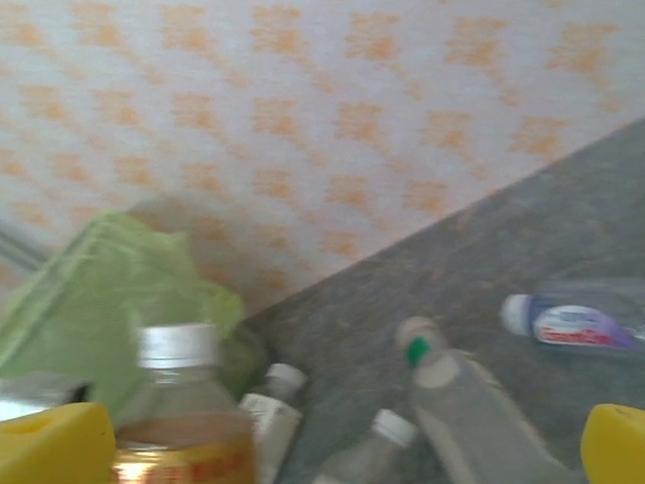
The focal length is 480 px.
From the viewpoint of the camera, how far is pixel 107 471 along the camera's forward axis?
3.76 inches

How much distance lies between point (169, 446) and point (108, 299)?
0.340m

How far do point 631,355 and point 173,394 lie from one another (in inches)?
10.88

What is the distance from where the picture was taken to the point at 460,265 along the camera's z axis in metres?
0.501

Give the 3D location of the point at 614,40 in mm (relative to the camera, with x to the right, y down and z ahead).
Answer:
(258, -178, 407)

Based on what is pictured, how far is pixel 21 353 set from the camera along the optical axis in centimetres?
44.0

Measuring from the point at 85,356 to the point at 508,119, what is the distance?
48.1cm

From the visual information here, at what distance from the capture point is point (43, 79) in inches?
21.87

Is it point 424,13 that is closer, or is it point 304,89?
point 424,13

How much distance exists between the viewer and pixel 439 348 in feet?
1.290

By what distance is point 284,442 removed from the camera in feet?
1.663

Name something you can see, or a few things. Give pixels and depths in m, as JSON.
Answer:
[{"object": "green-marked cap", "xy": [416, 336], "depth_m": 0.416}]

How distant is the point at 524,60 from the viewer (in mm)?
435

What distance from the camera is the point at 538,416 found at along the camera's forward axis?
340mm

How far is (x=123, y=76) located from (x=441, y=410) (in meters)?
0.472

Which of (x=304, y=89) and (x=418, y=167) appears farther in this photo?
(x=418, y=167)

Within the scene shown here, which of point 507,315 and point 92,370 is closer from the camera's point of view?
point 507,315

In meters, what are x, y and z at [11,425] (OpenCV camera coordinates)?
(-0.053, 0.031, 0.082)
